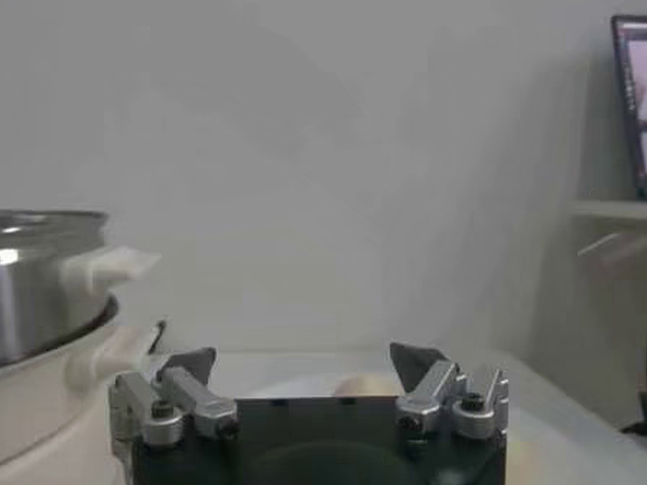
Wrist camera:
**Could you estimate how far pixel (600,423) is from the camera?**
506mm

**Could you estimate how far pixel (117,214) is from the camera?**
629mm

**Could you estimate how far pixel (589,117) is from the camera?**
712mm

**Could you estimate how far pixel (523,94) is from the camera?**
694mm

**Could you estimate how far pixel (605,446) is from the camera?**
460mm

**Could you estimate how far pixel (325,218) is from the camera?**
673mm

